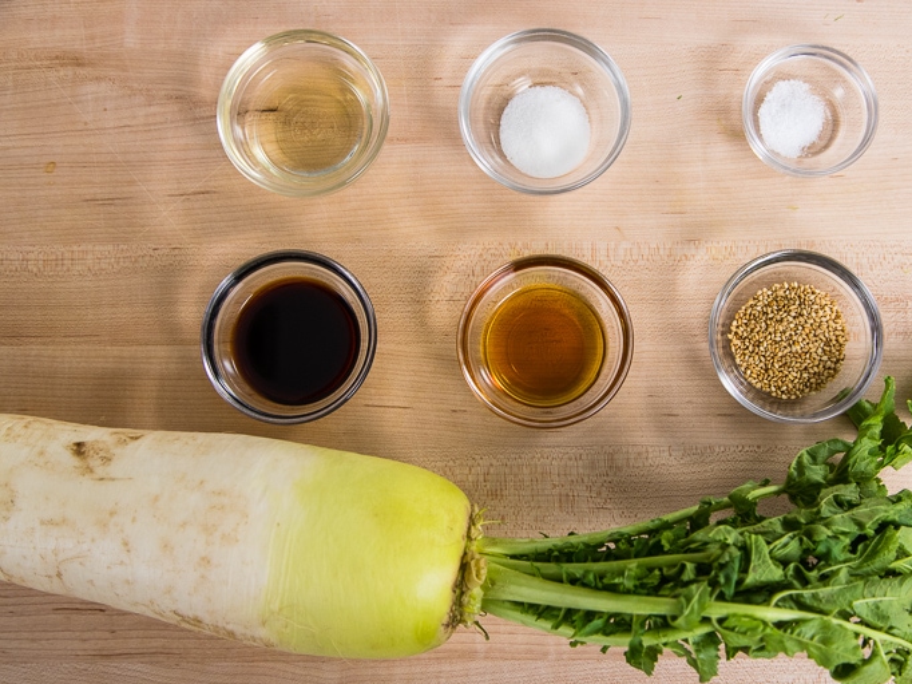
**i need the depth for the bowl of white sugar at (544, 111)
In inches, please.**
14.4 in

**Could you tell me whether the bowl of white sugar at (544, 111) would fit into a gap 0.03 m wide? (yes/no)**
no

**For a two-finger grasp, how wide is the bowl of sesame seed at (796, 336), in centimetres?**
6.6 cm

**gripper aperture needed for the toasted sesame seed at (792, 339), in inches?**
1.7 in

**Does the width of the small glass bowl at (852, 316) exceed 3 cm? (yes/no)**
yes

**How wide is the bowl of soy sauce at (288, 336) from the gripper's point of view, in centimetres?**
6.6 cm

